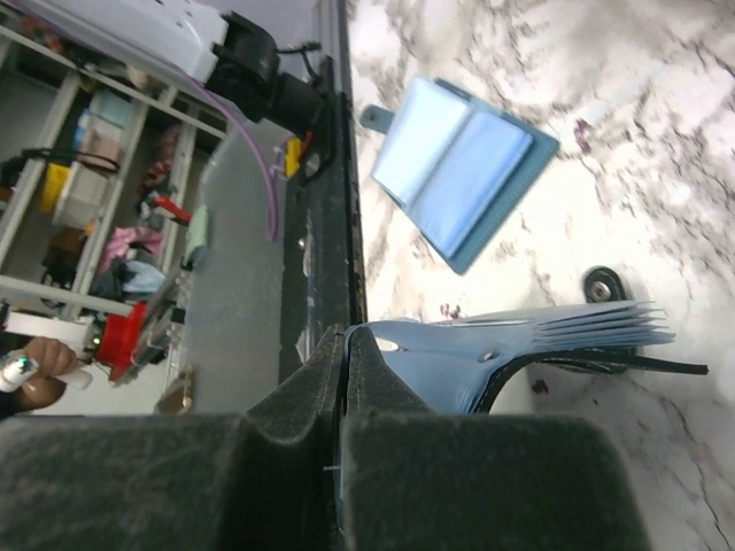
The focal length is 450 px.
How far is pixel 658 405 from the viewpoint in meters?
0.192

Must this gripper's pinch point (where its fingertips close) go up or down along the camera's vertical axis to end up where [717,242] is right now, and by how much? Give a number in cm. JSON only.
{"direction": "up", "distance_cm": 3.5}

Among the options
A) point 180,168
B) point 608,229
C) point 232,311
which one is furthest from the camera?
point 180,168

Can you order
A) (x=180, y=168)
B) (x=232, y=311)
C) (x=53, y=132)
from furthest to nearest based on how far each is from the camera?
(x=180, y=168) → (x=53, y=132) → (x=232, y=311)

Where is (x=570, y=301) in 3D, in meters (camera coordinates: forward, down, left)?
(0.238, 0.012, -0.106)

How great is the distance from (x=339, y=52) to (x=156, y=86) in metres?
2.282

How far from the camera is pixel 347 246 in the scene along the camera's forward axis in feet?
1.469

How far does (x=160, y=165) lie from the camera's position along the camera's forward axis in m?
2.746

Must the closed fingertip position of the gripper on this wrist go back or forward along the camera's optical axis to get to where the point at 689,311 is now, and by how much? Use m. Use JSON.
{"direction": "forward", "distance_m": 0.043}

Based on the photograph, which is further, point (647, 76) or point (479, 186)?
point (479, 186)

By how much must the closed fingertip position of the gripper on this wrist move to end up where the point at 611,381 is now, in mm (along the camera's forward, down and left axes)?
(61, 29, -119)

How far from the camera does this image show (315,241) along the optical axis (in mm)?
500

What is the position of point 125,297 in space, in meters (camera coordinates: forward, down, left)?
(2.001, 0.086, 1.098)

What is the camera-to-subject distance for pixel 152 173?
8.928 ft

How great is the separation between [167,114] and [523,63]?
2.917 metres

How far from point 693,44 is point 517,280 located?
0.147m

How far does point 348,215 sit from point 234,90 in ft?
0.653

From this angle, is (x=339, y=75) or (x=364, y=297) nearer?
(x=364, y=297)

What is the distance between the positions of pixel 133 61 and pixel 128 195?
1.975 meters

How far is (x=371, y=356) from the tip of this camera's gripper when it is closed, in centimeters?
3.5

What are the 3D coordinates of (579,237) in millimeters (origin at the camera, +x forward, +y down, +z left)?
(245, -23, -114)

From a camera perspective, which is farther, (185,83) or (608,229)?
(185,83)

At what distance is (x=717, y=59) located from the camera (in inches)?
8.35

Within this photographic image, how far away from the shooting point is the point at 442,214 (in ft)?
1.060

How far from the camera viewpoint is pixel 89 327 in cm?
104.3

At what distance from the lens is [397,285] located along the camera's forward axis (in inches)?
14.26

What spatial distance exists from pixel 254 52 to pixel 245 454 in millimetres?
542
